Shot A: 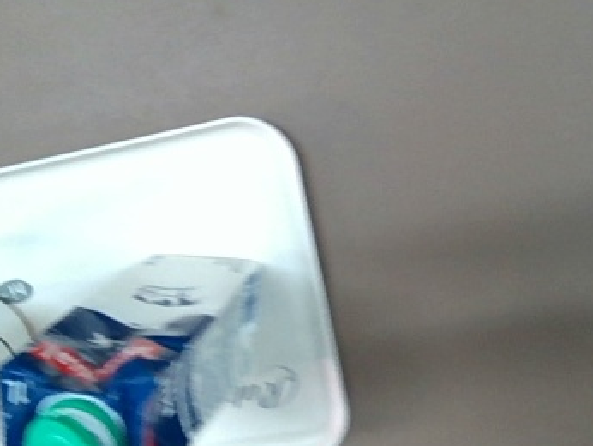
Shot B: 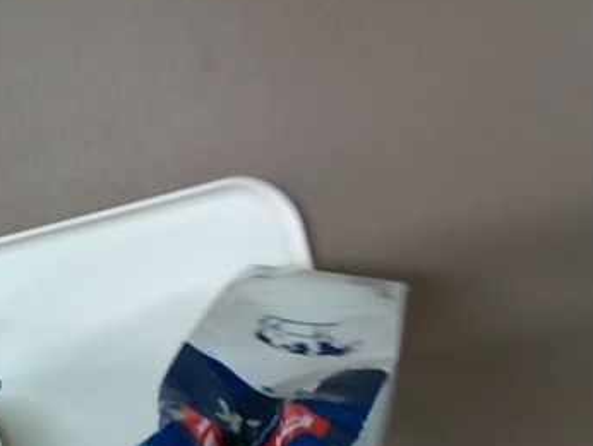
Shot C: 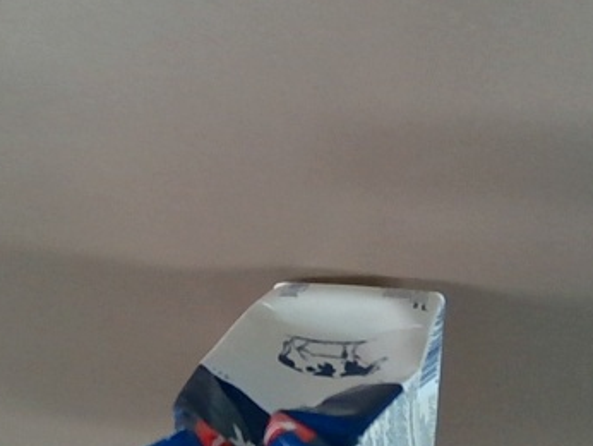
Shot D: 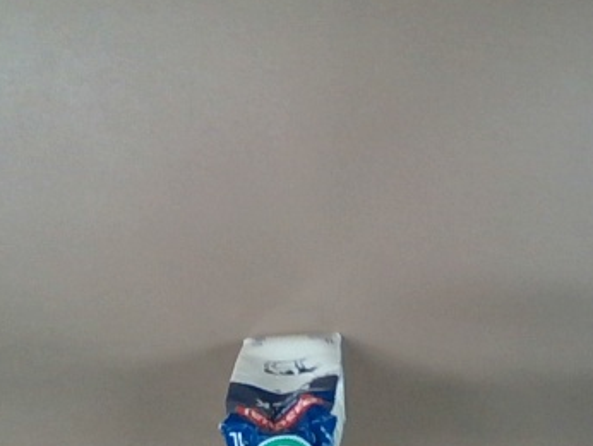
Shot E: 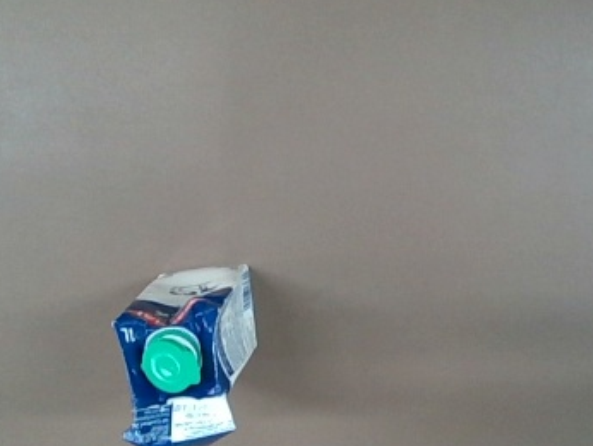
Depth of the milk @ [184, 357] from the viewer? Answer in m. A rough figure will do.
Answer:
approximately 0.36 m
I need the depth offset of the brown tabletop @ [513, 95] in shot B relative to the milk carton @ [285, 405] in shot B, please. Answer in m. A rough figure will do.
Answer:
approximately 0.21 m
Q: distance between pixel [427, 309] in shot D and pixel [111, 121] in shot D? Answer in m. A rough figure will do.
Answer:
approximately 0.28 m
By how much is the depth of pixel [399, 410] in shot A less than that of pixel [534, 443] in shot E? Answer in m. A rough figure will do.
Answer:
0.15 m
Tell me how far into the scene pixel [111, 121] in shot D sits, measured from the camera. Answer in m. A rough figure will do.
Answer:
approximately 0.50 m
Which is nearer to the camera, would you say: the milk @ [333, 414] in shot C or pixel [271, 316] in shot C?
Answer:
the milk @ [333, 414] in shot C
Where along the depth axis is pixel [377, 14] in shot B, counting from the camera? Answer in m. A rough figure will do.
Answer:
approximately 0.35 m
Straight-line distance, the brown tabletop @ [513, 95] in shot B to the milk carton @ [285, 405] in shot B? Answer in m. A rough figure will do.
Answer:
approximately 0.26 m
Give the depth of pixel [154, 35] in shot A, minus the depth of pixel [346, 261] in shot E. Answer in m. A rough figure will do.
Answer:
-0.15 m
